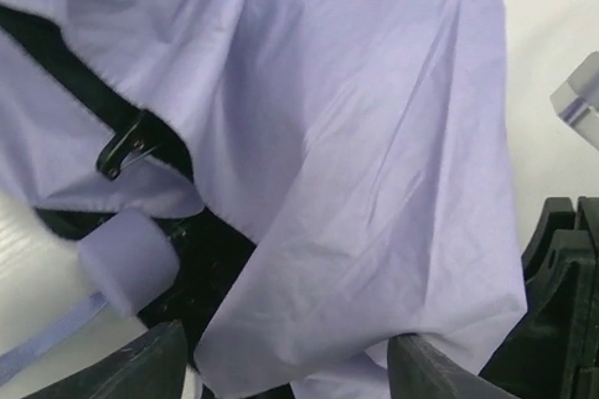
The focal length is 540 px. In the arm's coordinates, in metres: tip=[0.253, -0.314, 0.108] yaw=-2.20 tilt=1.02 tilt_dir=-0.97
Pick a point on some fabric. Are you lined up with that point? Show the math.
Fabric: at (321, 73)
Spot straight below the gripper: (287, 332)
Gap right in the image ≈ -0.003 m
Gap up in the image ≈ 0.063 m
Image right, in the arm's axes = (cos(yaw), sin(yaw)) = (cos(-2.20), sin(-2.20)) = (-0.589, -0.808)
Image up, in the arm's axes = (-sin(yaw), cos(yaw)) = (0.808, -0.589)
Move = gap right × image right + gap up × image up = -0.003 × (-0.589, -0.808) + 0.063 × (0.808, -0.589) = (0.053, -0.035) m
New position = tip + move = (0.253, -0.314) + (0.053, -0.035) = (0.306, -0.349) m
Length of the move = √(0.053² + (-0.035)²) = 0.064 m
Lined up (within 0.02 m)? 0.064 ≥ 0.02, so no
